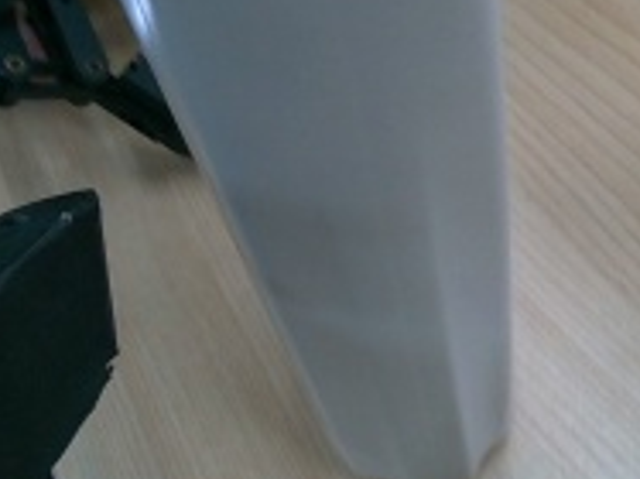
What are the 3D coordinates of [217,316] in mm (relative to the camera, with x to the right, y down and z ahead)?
(-30, 22, 227)

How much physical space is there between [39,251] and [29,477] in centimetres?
2.1

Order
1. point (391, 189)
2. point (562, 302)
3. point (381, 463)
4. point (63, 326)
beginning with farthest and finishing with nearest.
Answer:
point (562, 302)
point (381, 463)
point (391, 189)
point (63, 326)

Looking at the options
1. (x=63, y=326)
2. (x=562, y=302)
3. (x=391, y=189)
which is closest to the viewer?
(x=63, y=326)

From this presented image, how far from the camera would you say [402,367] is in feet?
0.458

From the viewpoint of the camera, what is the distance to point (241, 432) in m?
0.205

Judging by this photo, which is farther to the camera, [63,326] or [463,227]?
[463,227]

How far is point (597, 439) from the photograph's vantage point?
0.602 ft

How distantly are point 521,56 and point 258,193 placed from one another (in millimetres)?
182

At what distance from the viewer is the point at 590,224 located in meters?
0.218

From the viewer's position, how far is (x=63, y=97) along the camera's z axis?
24.1 cm

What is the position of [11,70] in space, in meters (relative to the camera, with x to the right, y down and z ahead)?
(-0.089, -0.050, 0.222)

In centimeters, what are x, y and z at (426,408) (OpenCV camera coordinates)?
(2.2, 3.4, 15.1)

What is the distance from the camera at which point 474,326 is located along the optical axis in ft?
0.451

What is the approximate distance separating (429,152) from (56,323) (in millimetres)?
53

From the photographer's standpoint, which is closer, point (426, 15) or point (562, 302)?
point (426, 15)

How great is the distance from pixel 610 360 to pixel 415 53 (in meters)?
0.133

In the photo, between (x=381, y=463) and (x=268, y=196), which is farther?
(x=381, y=463)

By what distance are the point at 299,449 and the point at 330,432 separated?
2.8cm

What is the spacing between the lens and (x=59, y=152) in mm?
280

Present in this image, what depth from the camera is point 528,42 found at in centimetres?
26.5

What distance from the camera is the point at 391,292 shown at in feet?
0.405
